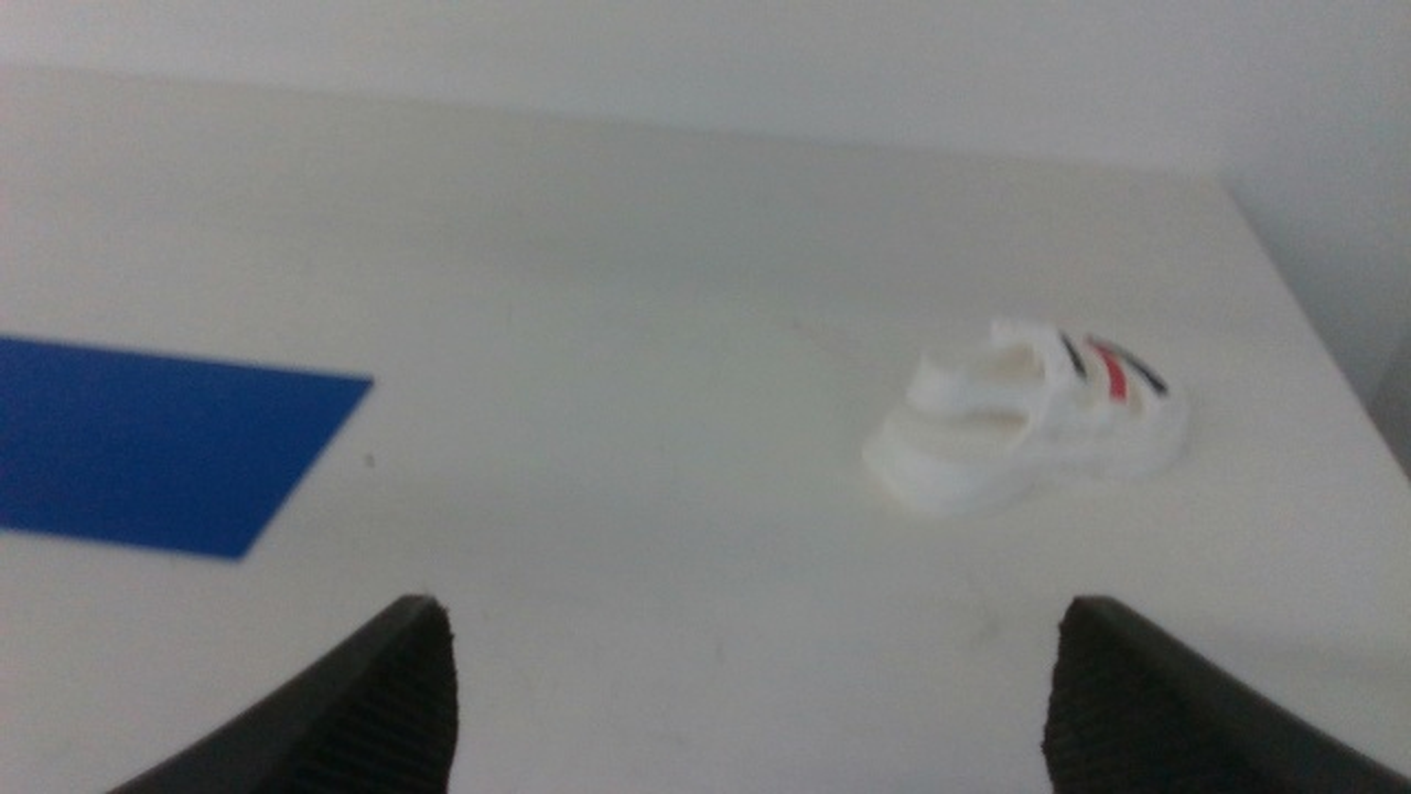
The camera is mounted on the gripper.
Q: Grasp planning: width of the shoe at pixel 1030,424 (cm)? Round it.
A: About 6 cm, judging by the image.
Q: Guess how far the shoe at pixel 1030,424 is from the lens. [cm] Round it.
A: Estimated at 34 cm.
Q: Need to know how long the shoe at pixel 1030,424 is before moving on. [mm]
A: About 115 mm.
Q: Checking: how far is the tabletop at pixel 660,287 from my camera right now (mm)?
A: Looks like 471 mm.
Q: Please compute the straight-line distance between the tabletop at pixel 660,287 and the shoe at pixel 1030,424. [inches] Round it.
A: Around 8 in, point to point.
